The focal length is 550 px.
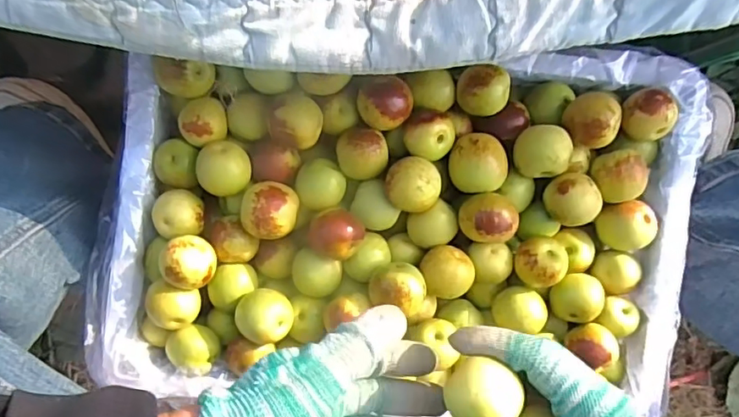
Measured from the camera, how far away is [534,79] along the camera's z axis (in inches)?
16.44

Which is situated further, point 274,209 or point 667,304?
point 667,304

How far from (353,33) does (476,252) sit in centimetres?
19.9

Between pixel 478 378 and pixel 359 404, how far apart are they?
0.07 m

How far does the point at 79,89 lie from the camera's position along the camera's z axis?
0.61 metres

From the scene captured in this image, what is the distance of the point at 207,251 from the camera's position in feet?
1.26

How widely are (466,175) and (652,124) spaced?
13.7 centimetres

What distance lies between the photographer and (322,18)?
0.944 feet

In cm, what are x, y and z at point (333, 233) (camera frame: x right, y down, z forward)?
(-2.6, 1.8, 37.9)

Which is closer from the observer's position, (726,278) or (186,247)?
(186,247)

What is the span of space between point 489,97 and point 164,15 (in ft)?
0.74

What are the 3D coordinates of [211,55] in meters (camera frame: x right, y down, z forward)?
(-0.084, -0.081, 0.287)

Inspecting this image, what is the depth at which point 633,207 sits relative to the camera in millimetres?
420

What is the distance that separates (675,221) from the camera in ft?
1.38

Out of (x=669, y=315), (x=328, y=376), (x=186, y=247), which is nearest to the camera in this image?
(x=328, y=376)

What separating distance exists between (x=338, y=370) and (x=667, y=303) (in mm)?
300

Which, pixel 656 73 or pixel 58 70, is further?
pixel 58 70

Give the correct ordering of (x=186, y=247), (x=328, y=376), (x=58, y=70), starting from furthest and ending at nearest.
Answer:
(x=58, y=70) > (x=186, y=247) > (x=328, y=376)

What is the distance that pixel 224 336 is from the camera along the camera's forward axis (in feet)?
1.34

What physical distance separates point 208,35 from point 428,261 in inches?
8.54

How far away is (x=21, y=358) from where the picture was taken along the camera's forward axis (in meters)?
0.27

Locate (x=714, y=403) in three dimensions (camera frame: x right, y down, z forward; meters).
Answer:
(0.398, 0.226, 0.645)

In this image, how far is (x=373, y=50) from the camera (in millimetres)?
292
